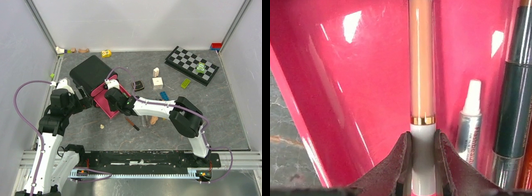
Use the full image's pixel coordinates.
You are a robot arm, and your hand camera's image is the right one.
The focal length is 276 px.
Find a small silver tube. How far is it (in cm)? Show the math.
Pixel: (470, 121)
Edge pixels: (459, 121), (481, 124)
Apparent size = sqrt((481 - 459)**2 + (124 - 121)**2) = 22 px
Physical size ~ 1.2 cm
Depth = focal length * physical size / apparent size = 276 * 1.2 / 22 = 15.1 cm
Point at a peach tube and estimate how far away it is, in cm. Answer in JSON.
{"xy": [422, 56], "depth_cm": 13.7}
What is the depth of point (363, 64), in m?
0.154
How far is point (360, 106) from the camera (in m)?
0.159
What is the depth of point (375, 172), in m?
0.091
